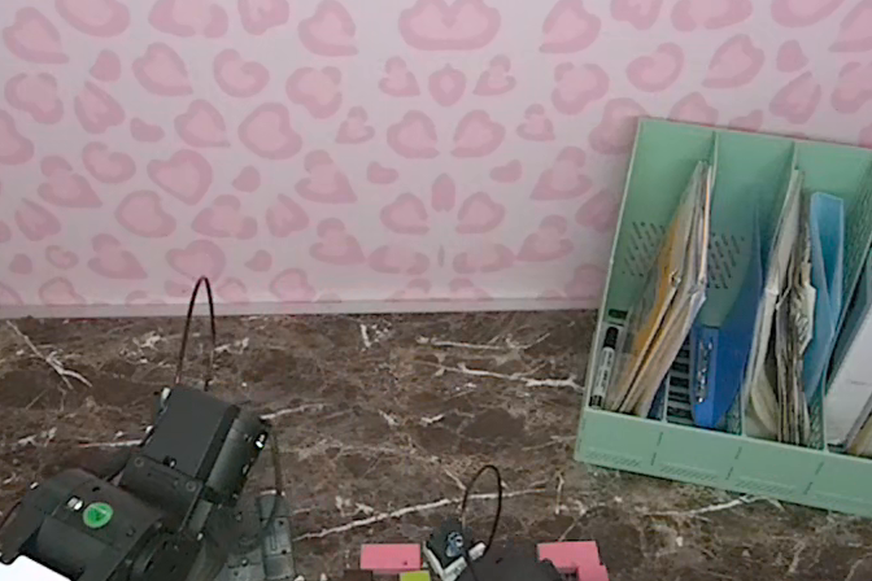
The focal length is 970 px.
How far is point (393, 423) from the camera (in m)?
1.129
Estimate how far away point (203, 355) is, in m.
1.201
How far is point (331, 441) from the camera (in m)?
1.114
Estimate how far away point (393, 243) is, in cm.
120.7
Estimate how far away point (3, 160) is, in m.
1.102
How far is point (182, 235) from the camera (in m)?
1.194
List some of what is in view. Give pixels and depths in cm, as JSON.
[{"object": "green desktop file organizer", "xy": [770, 314], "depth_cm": 93.2}, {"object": "blue mesh folder", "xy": [719, 359], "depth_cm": 117.2}]
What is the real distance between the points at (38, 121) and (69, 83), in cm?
6.7
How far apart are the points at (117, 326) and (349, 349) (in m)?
0.299
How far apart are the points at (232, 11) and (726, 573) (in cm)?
76.2
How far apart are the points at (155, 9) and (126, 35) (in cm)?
4.1
